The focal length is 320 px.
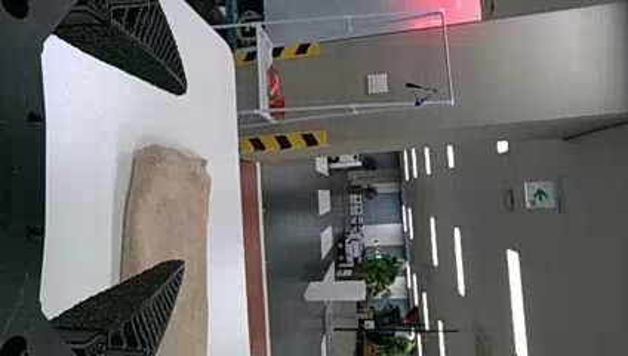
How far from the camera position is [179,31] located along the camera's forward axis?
0.466 m

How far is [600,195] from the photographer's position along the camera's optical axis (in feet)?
7.457

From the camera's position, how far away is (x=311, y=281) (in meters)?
5.372

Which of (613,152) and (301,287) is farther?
(301,287)

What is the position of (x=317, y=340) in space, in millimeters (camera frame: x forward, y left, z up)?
(5502, -61, -2819)

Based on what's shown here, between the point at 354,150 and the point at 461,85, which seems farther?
the point at 354,150

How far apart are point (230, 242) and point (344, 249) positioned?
30.934ft

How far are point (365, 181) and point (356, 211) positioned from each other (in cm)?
108.5

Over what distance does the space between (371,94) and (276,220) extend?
2.027 metres

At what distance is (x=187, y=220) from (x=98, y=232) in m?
0.146

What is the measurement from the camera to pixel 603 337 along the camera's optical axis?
92.95 inches

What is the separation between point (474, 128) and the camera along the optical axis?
6.801 feet

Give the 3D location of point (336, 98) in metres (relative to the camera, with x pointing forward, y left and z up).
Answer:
(2.198, -0.156, 0.534)

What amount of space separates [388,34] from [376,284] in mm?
7795

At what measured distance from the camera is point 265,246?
3.253m

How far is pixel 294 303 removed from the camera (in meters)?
4.174

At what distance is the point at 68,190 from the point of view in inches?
10.79

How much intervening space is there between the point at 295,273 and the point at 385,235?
745.5 centimetres

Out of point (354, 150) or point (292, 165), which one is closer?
point (354, 150)

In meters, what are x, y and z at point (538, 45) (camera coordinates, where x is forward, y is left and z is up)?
(1.981, -1.399, 0.820)

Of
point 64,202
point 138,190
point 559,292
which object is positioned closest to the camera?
point 64,202

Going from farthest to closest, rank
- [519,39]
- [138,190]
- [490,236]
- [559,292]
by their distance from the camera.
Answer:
[490,236] > [559,292] > [519,39] > [138,190]

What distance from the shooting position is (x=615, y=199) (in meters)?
2.143
